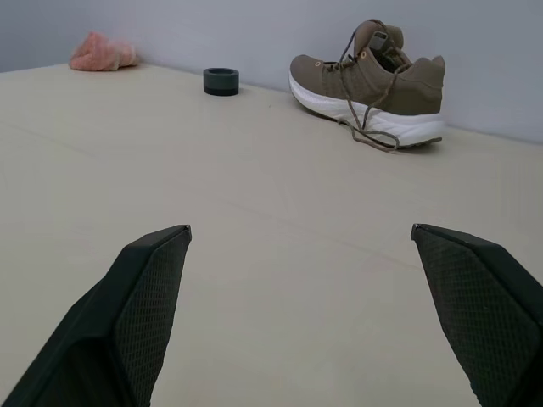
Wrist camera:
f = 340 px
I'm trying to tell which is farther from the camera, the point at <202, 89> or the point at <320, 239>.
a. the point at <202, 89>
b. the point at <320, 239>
a.
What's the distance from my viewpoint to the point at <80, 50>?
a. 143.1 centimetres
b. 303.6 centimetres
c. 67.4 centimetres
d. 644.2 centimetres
c.
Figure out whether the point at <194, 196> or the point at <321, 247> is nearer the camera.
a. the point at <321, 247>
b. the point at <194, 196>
a.
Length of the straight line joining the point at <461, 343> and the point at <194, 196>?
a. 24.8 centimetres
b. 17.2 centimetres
a.
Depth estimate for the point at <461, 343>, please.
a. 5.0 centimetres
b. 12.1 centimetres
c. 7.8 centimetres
c.
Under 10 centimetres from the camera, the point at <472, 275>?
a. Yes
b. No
a.
